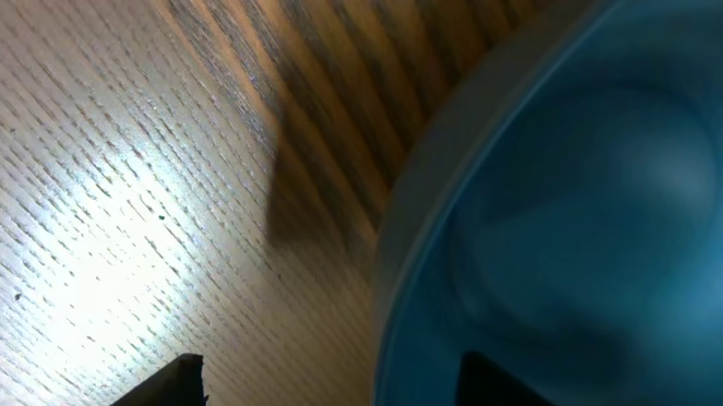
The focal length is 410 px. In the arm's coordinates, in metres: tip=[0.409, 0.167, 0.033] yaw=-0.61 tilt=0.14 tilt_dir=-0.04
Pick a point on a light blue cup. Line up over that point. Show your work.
Light blue cup: pixel (550, 248)
Going straight down, the gripper lands at: (303, 282)
Error right in the image ≈ 0.078 m
Error up in the image ≈ 0.013 m
Image right, in the arm's axes = (cos(yaw), sin(yaw)) = (cos(-0.61), sin(-0.61)) = (0.820, -0.573)
Image up, in the arm's axes = (-sin(yaw), cos(yaw)) = (0.573, 0.820)
Move = error right * image right + error up * image up = 0.078 * (0.820, -0.573) + 0.013 * (0.573, 0.820) = (0.071, -0.034) m
Goal = tip + move = (0.409, 0.167) + (0.071, -0.034) = (0.480, 0.133) m
Length of the move = sqrt(0.071^2 + (-0.034)^2) = 0.079 m
Lined up before the move (within 0.02 m)? 0.079 >= 0.02, so no
